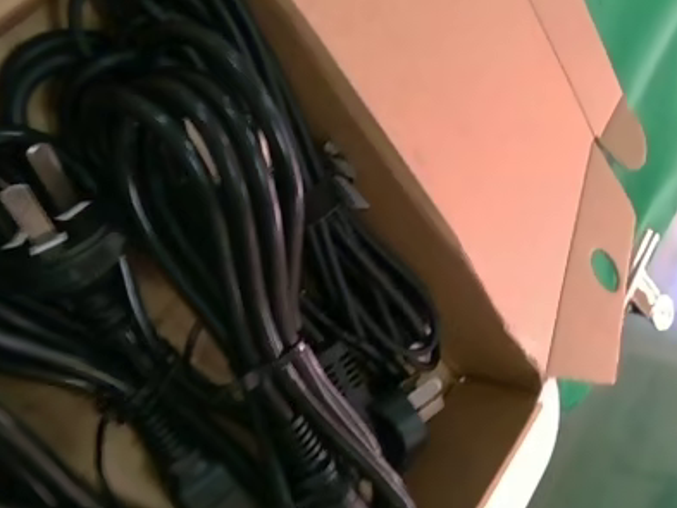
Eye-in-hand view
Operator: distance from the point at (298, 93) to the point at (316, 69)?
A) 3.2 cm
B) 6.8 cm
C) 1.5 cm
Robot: C)
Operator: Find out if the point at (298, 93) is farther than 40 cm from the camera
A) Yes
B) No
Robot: B)
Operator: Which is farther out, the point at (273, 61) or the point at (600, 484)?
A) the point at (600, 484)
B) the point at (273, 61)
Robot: A)
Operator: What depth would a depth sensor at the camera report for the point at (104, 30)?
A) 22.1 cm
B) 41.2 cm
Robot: A)
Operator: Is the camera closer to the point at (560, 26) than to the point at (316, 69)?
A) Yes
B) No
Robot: B)
